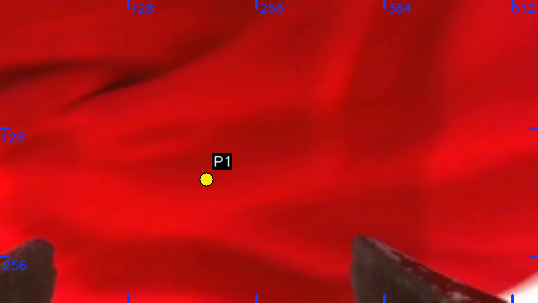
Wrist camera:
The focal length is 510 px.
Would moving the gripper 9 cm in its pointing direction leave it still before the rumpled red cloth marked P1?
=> Nope.
